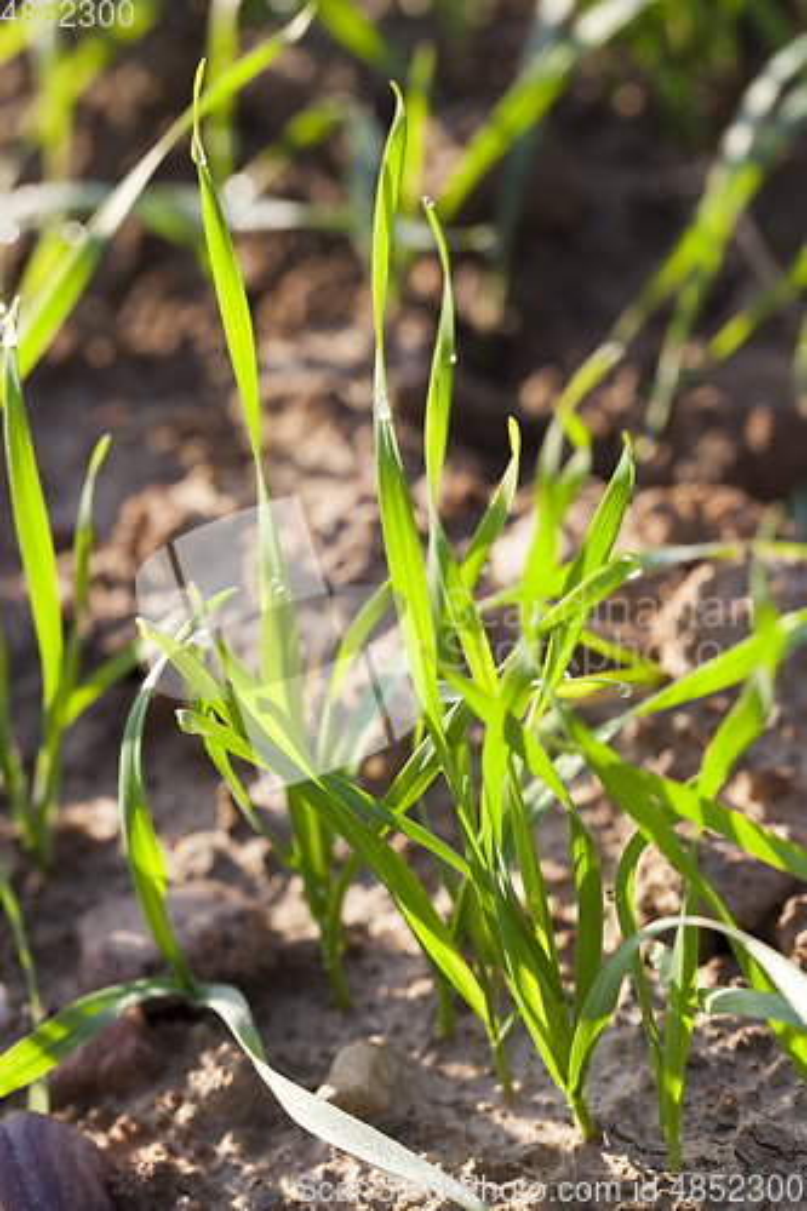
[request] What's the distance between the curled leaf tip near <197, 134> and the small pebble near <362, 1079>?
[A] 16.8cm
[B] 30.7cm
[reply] [A] 16.8cm
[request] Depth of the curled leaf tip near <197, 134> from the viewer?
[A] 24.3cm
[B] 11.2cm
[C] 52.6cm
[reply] [A] 24.3cm
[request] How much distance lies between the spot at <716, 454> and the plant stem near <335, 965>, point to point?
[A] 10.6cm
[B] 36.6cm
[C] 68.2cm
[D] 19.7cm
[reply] [D] 19.7cm
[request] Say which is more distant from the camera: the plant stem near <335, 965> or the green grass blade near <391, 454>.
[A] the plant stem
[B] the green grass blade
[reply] [A] the plant stem
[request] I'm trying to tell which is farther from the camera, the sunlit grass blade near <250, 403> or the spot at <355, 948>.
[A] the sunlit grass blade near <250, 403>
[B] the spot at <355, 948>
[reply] [B] the spot at <355, 948>
